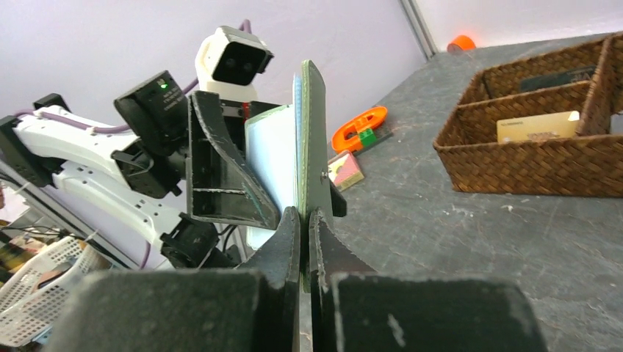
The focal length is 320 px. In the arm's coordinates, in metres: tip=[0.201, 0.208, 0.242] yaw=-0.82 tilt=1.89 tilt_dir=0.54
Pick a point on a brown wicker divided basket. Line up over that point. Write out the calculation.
Brown wicker divided basket: at (569, 166)
Going straight down, the gripper lands: below the picture
Error right in the picture ≈ 0.186 m
Error up in the picture ≈ 0.152 m
Picture right, in the arm's axes = (cos(yaw), sin(yaw)) = (cos(-0.82), sin(-0.82)) = (0.682, -0.731)
Picture up, in the arm's axes = (-sin(yaw), cos(yaw)) = (0.731, 0.682)
Move = error right × picture right + error up × picture up = 0.186 × (0.682, -0.731) + 0.152 × (0.731, 0.682) = (0.238, -0.032) m
New position = tip + move = (0.201, 0.208) + (0.238, -0.032) = (0.439, 0.176) m
Distance to move = √(0.238² + (-0.032)²) = 0.240 m
Lined up already (within 0.02 m)? 0.240 ≥ 0.02, so no
